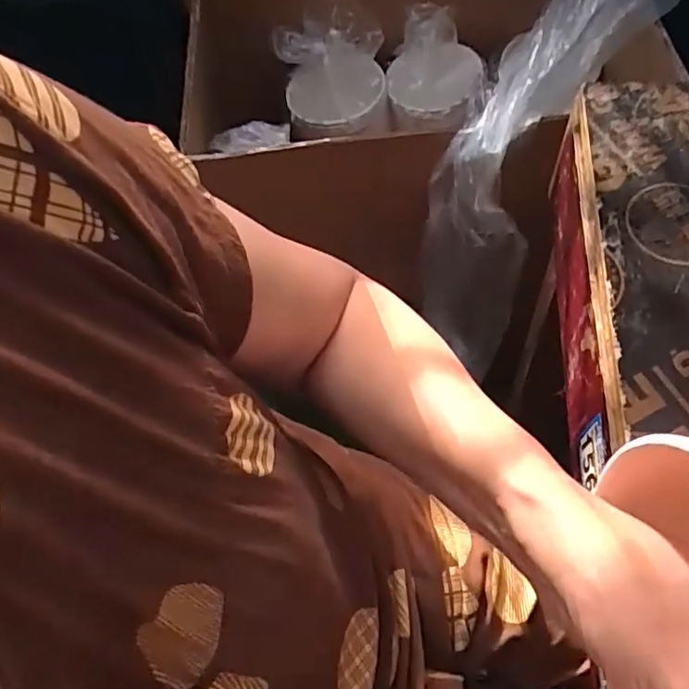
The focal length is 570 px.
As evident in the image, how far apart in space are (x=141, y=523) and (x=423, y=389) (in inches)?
5.67

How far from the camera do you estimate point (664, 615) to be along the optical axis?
17.9 cm

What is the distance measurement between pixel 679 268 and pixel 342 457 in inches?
11.71

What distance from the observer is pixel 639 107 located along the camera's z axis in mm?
384

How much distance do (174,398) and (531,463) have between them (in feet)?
0.484

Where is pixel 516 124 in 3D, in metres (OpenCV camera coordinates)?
(0.169, -0.214, 0.536)

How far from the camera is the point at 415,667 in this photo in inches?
16.87

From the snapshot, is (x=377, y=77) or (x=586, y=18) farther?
(x=377, y=77)

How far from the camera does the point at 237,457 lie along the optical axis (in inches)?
10.01

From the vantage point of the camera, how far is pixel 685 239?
33.3 centimetres

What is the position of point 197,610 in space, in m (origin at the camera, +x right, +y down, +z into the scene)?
(-0.059, 0.110, 0.240)

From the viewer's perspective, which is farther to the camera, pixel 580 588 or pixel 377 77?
pixel 377 77

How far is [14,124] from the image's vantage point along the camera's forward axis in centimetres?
19.3

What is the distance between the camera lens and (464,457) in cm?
25.3

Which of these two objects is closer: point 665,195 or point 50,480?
point 50,480

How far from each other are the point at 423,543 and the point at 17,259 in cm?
37.0

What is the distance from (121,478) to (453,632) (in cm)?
36.6

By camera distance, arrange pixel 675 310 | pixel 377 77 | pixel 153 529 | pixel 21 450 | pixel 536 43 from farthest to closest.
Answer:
1. pixel 377 77
2. pixel 536 43
3. pixel 675 310
4. pixel 153 529
5. pixel 21 450

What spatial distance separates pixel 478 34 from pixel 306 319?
0.882 m

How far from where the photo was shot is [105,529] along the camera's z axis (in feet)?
0.673

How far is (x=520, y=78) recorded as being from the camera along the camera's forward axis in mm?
542

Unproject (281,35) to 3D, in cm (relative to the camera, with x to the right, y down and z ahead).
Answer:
(-9.2, -47.5, 88.8)

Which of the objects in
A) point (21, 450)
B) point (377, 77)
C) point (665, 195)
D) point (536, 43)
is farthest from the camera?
point (377, 77)
